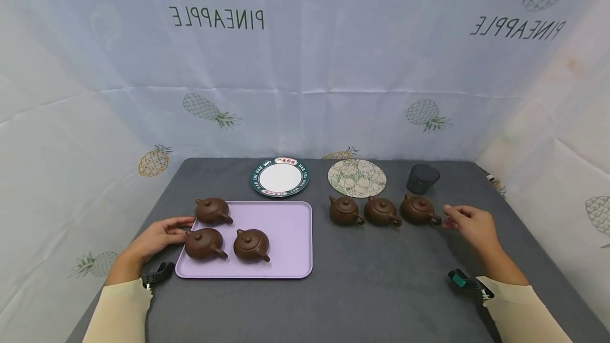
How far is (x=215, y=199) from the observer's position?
0.570 m

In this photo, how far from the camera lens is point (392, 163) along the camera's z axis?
0.767 metres

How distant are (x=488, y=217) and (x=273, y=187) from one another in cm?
52.1

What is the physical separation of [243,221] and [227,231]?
4.8 centimetres

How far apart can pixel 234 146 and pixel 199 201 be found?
23.7 cm

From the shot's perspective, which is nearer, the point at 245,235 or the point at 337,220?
the point at 245,235

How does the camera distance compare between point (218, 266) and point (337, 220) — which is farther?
point (337, 220)

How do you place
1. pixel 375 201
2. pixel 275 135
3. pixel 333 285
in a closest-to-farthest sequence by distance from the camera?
pixel 333 285 < pixel 375 201 < pixel 275 135

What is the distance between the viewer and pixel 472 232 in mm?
432

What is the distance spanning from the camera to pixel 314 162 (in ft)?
2.481

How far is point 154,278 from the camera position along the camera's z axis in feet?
1.468

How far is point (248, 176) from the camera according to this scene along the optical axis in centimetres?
69.5

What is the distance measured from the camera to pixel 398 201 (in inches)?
24.34

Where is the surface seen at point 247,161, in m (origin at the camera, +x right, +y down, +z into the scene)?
(-0.203, -0.038, 0.764)

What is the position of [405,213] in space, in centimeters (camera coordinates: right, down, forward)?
(26.3, 12.3, 57.5)

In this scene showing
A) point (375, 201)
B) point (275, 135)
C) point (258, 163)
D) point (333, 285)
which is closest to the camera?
point (333, 285)

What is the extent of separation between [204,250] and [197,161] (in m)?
0.415

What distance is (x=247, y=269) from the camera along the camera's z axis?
486mm

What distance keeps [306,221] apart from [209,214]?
9.59 inches

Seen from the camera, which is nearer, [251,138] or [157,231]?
[157,231]

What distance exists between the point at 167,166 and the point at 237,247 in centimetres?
48.3

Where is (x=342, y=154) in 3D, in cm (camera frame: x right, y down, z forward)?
(12.8, -6.3, 75.0)

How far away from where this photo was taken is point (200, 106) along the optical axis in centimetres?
60.8
